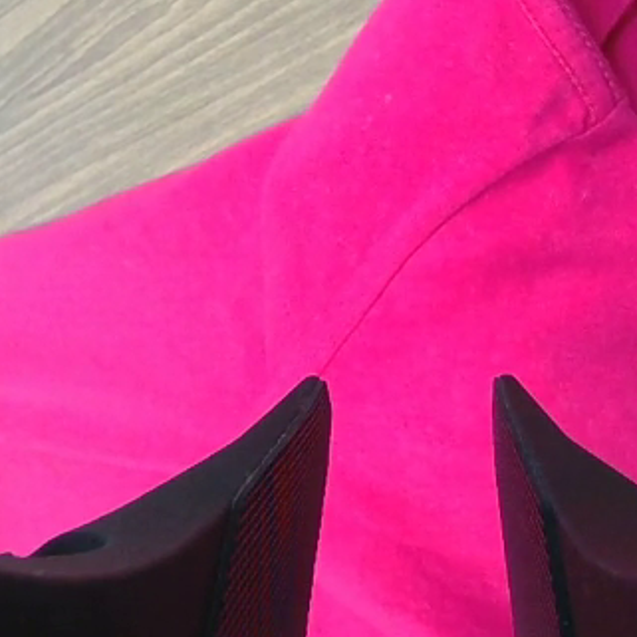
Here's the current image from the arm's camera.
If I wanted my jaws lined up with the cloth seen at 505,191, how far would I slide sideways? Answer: I need to move sideways to line up with the cloth seen at 505,191, and the move is 1.0 inches right.
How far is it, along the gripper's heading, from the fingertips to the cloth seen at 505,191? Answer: Along where the gripper points, the separation between its tips and the cloth seen at 505,191 is 3.1 inches.
